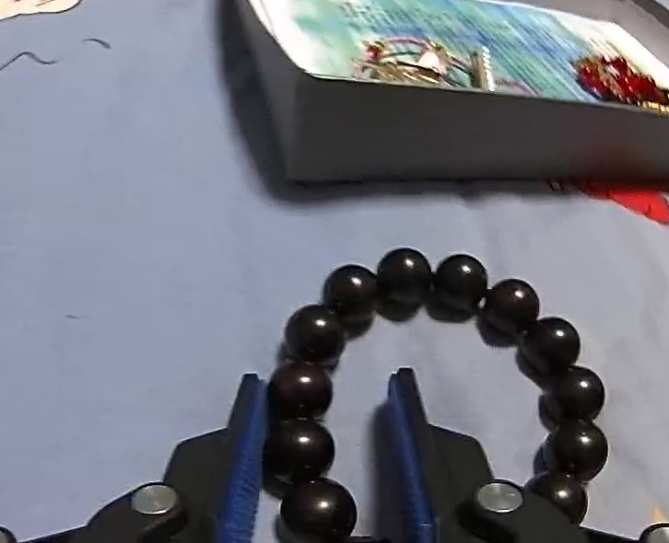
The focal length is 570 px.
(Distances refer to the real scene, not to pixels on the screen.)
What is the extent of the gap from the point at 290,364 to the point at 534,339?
6.1 centimetres

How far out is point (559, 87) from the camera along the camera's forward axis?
0.259 metres

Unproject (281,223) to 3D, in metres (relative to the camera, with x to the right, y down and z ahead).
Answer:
(-0.015, -0.013, 0.155)

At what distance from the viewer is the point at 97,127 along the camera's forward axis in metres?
0.168

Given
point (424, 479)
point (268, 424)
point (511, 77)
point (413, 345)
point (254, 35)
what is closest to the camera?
point (424, 479)

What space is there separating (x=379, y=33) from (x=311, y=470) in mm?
220

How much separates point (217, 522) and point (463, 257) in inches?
3.64

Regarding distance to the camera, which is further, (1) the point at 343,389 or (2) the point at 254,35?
(2) the point at 254,35

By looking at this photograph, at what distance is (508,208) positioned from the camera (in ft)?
0.582

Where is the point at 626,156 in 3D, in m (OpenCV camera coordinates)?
(0.111, -0.043, 0.193)

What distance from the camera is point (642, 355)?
0.142m

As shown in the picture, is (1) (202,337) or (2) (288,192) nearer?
(1) (202,337)

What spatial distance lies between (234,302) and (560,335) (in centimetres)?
7.9

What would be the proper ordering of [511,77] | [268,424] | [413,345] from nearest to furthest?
[268,424] < [413,345] < [511,77]

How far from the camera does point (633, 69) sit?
1.008 ft

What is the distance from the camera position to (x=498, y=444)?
117mm

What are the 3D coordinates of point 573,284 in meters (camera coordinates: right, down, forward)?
(0.070, 0.004, 0.157)

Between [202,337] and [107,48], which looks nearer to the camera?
[202,337]

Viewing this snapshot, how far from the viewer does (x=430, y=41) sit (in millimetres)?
258

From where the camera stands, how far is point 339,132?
0.515 ft

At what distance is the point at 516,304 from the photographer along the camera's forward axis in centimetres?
13.7

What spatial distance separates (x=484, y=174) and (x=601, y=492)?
111mm

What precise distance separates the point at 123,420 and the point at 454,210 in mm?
114
